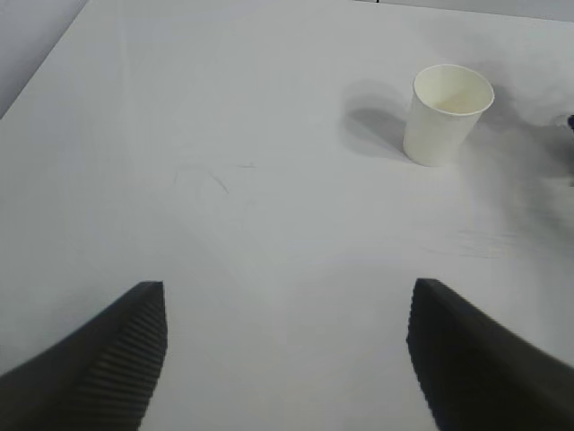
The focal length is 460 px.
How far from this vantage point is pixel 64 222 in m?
0.426

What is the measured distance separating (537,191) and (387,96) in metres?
0.189

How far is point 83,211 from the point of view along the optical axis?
1.422 ft

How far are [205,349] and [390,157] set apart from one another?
0.865 ft

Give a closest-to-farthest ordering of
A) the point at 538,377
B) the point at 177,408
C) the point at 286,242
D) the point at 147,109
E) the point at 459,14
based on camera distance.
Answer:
1. the point at 538,377
2. the point at 177,408
3. the point at 286,242
4. the point at 147,109
5. the point at 459,14

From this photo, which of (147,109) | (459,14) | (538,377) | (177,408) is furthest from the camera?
(459,14)

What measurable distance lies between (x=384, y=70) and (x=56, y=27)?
0.449 m

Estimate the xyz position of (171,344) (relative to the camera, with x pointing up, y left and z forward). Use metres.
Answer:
(-0.110, 0.094, 0.363)

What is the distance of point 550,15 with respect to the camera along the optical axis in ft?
2.109

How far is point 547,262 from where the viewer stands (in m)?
0.413

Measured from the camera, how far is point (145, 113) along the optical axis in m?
0.511

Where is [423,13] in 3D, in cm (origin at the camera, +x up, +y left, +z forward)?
(26.0, -17.9, 63.7)

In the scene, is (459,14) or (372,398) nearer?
(372,398)

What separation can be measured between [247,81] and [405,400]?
379mm

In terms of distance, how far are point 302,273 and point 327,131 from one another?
17.4 cm

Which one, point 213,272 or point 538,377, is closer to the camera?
point 538,377

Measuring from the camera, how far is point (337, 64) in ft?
1.868

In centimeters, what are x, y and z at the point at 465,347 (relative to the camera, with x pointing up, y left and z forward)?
(-2.9, -3.4, 9.2)

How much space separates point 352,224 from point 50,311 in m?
0.265

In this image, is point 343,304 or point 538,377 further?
point 343,304

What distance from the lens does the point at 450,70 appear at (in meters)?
0.445

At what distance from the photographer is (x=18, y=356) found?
0.355 meters

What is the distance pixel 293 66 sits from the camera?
56.5 centimetres
